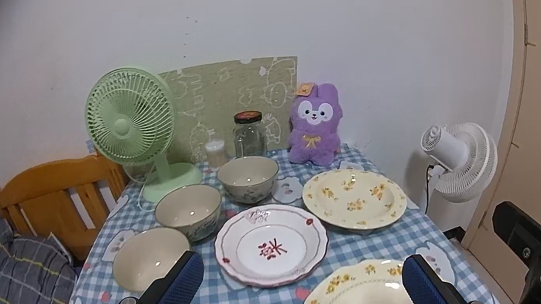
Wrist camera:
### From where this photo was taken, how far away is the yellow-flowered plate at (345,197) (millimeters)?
About 494 mm.

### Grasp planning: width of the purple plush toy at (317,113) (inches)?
About 4.8 in.

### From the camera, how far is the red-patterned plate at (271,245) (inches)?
About 15.1 in.

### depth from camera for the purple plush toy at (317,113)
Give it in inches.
About 23.2 in.

